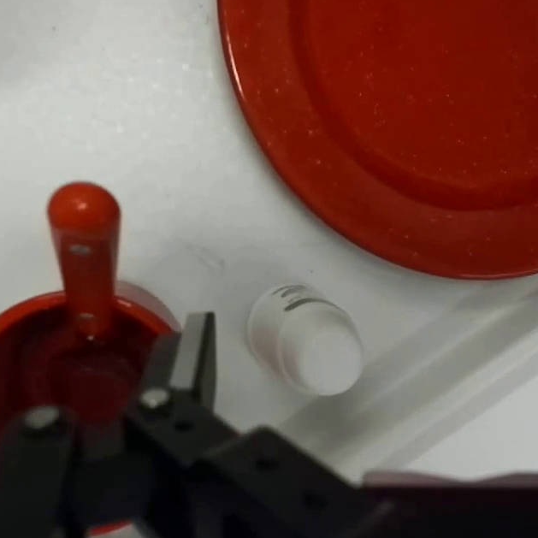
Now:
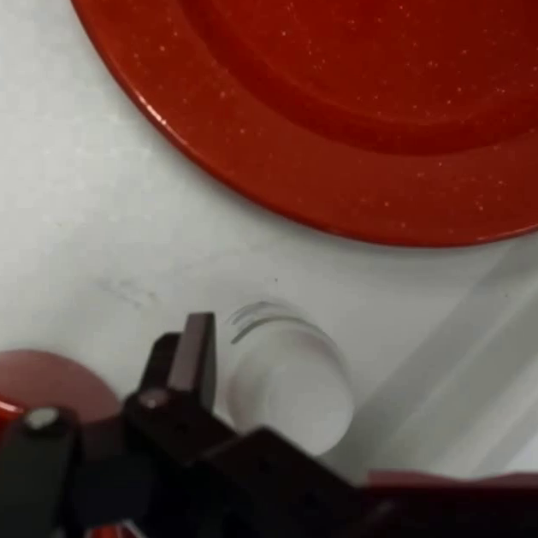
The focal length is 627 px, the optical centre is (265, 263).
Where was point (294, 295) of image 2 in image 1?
[324, 285]
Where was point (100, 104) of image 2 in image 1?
[217, 115]
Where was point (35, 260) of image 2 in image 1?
[144, 218]
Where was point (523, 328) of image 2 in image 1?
[479, 343]
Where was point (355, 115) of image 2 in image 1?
[398, 166]
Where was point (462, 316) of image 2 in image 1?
[438, 326]
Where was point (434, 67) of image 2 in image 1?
[461, 144]
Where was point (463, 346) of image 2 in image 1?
[434, 348]
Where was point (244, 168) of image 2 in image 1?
[314, 188]
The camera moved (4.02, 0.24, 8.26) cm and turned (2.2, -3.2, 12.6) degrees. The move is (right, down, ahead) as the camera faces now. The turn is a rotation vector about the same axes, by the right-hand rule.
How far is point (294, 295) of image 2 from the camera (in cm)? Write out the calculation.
Same point in image 1: (324, 285)
Lens distortion: small
Without the rotation = (324, 285) rotated by (-2.2, 3.2, -12.6) degrees = (365, 292)
Shift in x = 365 - 294 = 71 px
Pixels from centre = 365 - 265 = 100 px
Depth = (focal length × move right - pixels from centre × move ahead) / shift = (627 × 4.02 - 100 × 8.26) / 71 = (2520.54 - 826) / 71 = 1694.54 / 71 = 23.9 cm
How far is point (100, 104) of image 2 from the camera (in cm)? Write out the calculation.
Same point in image 1: (217, 115)
Lens distortion: small
Without the rotation = (217, 115) rotated by (-2.2, 3.2, -12.6) degrees = (224, 151)
Shift in x = 224 - 100 = 124 px
Pixels from centre = 224 - 265 = -41 px
Depth = (focal length × move right - pixels from centre × move ahead) / shift = (627 × 4.02 - (-41) × 8.26) / 124 = (2520.54 - (-338.66)) / 124 = 2859.2 / 124 = 23.1 cm
